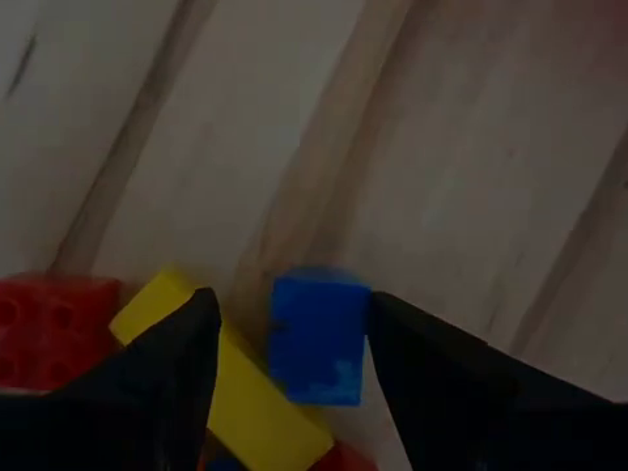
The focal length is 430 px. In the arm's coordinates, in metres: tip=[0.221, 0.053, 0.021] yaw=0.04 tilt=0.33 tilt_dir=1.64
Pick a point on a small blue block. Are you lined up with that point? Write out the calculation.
Small blue block: at (319, 343)
Going straight down, the gripper lands at: (299, 313)
Offset right in the image ≈ 0.005 m
Offset up in the image ≈ -0.007 m
Image right, in the arm's axes = (cos(yaw), sin(yaw)) = (cos(0.04), sin(0.04)) = (0.999, 0.040)
Image up, in the arm's axes = (-sin(yaw), cos(yaw)) = (-0.040, 0.999)
Move = offset right × image right + offset up × image up = 0.005 × (0.999, 0.040) + (-0.007) × (-0.040, 0.999) = (0.005, -0.007) m
Goal = tip + move = (0.221, 0.053) + (0.005, -0.007) = (0.226, 0.046) m
Distance to move = √(0.005² + (-0.007)²) = 0.009 m
Lined up (within 0.02 m)? 0.009 < 0.02, so yes
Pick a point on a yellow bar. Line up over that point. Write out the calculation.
Yellow bar: at (232, 391)
Going straight down, the gripper lands at: (299, 313)
Offset right in the image ≈ -0.018 m
Offset up in the image ≈ -0.023 m
Image right, in the arm's axes = (cos(yaw), sin(yaw)) = (cos(0.04), sin(0.04)) = (0.999, 0.040)
Image up, in the arm's axes = (-sin(yaw), cos(yaw)) = (-0.040, 0.999)
Move = offset right × image right + offset up × image up = -0.018 × (0.999, 0.040) + (-0.023) × (-0.040, 0.999) = (-0.017, -0.024) m
Goal = tip + move = (0.221, 0.053) + (-0.017, -0.024) = (0.204, 0.029) m
Distance to move = √((-0.017)² + (-0.024)²) = 0.029 m
Lined up to begin with (within 0.02 m)? 0.029 ≥ 0.02, so no
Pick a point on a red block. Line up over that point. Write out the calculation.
Red block: at (49, 330)
Going straight down, the gripper lands at: (299, 313)
Offset right in the image ≈ -0.072 m
Offset up in the image ≈ -0.007 m
Image right, in the arm's axes = (cos(yaw), sin(yaw)) = (cos(0.04), sin(0.04)) = (0.999, 0.040)
Image up, in the arm's axes = (-sin(yaw), cos(yaw)) = (-0.040, 0.999)
Move = offset right × image right + offset up × image up = -0.072 × (0.999, 0.040) + (-0.007) × (-0.040, 0.999) = (-0.072, -0.010) m
Goal = tip + move = (0.221, 0.053) + (-0.072, -0.010) = (0.149, 0.043) m
Distance to move = √((-0.072)² + (-0.010)²) = 0.073 m
Lined up to begin with (within 0.02 m)? 0.073 ≥ 0.02, so no
